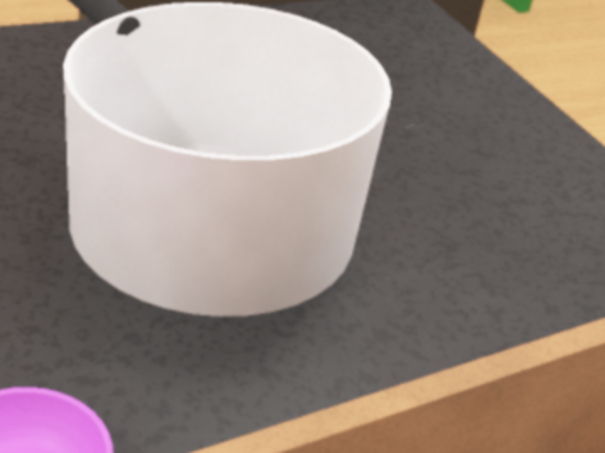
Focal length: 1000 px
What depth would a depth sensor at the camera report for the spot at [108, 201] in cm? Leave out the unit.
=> 58
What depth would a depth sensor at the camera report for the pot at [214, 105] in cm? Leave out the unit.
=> 74
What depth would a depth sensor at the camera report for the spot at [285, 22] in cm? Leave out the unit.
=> 70
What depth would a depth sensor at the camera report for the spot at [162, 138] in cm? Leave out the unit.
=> 74
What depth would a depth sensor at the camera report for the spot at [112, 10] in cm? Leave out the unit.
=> 67
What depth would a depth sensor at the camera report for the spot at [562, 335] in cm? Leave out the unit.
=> 45
